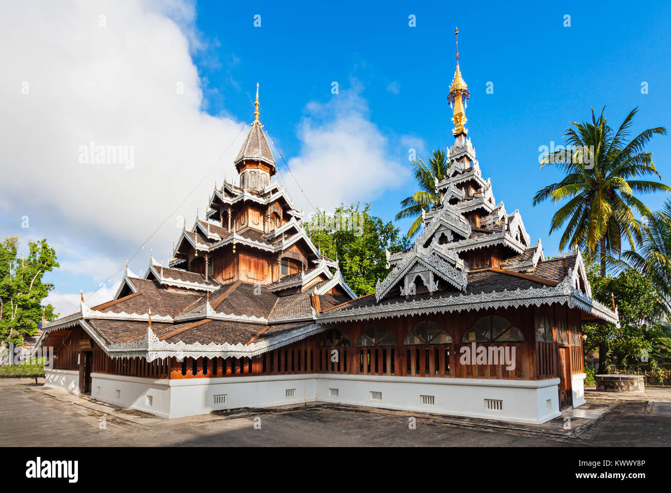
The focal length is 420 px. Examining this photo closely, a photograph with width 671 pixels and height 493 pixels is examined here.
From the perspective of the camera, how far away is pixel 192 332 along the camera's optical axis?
16.5 metres

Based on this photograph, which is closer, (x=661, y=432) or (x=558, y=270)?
(x=661, y=432)

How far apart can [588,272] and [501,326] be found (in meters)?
19.4

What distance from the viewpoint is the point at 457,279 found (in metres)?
15.6

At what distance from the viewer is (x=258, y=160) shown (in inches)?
1235

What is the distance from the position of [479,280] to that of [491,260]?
3590mm

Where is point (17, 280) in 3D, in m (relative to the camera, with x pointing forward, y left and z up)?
(45.56, 34.63, -3.68)

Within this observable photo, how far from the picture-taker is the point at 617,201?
2770 cm

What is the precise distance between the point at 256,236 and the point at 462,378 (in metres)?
17.7

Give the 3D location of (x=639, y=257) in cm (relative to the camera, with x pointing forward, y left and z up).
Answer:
(2827, -2054, -72)

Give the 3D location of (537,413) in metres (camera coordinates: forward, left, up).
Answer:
(13.06, -6.30, -5.22)

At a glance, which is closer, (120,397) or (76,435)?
(76,435)

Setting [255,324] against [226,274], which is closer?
[255,324]

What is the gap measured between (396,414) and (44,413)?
13.7 meters

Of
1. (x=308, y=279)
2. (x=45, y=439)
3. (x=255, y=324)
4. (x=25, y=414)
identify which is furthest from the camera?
(x=308, y=279)

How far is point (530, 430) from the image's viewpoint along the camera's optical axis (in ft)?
39.9

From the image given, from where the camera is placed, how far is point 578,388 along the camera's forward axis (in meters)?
18.4

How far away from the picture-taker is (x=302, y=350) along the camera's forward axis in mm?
19734

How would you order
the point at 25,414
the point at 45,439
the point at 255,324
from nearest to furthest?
1. the point at 45,439
2. the point at 25,414
3. the point at 255,324

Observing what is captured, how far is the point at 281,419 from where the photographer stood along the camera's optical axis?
1466cm

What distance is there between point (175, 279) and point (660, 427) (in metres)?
23.1

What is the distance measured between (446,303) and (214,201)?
2169 centimetres

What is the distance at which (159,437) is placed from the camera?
37.9ft
